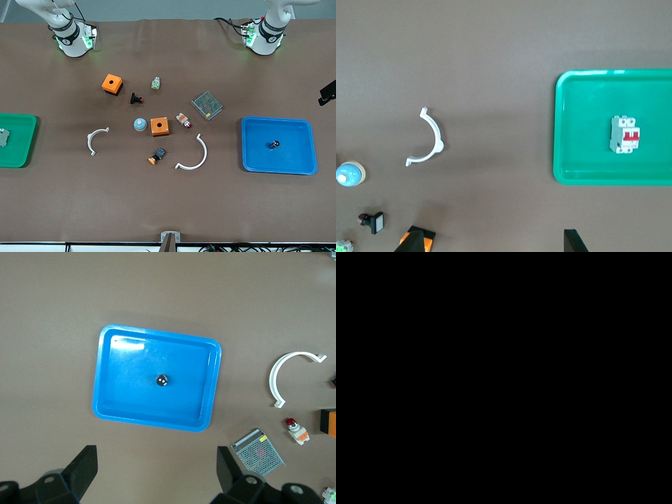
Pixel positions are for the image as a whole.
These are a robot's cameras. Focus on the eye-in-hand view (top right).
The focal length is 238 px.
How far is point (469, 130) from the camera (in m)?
0.574
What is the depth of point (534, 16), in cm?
50.5
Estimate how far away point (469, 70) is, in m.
0.539
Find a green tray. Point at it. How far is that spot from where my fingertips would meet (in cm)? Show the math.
Where the fingertips would meet: at (494, 234), depth ≈ 16.4 cm
Green tray: at (569, 122), depth ≈ 55.8 cm
Ahead = object depth − fingertip depth = 55.8 − 16.4 = 39.4 cm
Right of the fingertips ≈ 15.2 cm
Down from the fingertips ≈ -11.9 cm
Total distance = √(ahead² + right² + down²) = √(39.4² + 15.2² + (-11.9)²) = 43.9 cm
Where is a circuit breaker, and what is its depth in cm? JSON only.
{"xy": [625, 135], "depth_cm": 49.1}
